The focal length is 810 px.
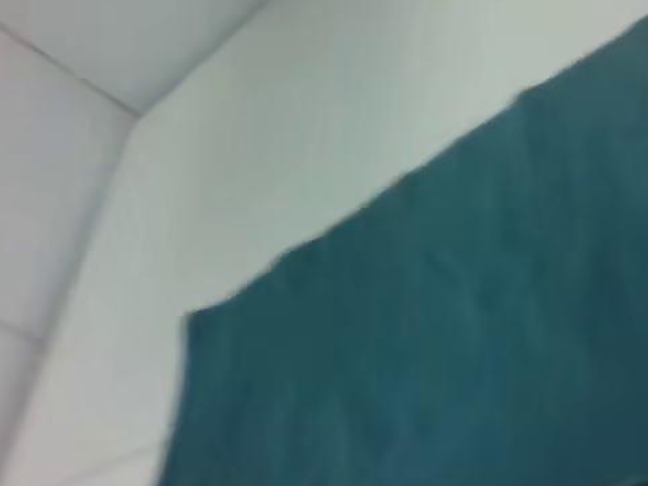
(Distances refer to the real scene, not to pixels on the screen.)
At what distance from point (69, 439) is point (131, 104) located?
0.578 meters

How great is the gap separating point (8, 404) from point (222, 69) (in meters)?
0.496

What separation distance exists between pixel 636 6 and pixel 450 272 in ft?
0.655

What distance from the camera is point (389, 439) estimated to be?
18.72 inches

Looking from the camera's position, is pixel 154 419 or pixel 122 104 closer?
pixel 154 419

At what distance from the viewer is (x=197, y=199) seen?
0.914 m

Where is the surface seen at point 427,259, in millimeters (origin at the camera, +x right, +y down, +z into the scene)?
(68, 11, 533)

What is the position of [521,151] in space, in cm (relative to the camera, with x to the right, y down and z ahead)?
(12.5, -5.8, 51.5)

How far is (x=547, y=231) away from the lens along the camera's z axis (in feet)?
1.513

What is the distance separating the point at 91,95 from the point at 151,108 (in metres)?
0.089

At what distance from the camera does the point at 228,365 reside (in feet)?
2.179

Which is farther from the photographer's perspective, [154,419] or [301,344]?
[154,419]

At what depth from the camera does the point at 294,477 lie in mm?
525

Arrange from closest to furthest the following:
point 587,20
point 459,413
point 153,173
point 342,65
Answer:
point 459,413, point 587,20, point 342,65, point 153,173

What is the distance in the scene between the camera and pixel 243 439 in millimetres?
592

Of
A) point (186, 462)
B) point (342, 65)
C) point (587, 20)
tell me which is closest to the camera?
point (587, 20)

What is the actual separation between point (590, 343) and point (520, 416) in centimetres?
5.1

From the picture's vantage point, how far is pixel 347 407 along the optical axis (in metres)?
0.521

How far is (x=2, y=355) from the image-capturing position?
1014 millimetres

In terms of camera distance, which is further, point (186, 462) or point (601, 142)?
point (186, 462)

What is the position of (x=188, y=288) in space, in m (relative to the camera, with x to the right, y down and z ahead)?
(-0.134, 0.045, 0.810)

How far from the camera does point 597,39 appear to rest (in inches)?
20.24

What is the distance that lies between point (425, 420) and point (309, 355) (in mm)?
142
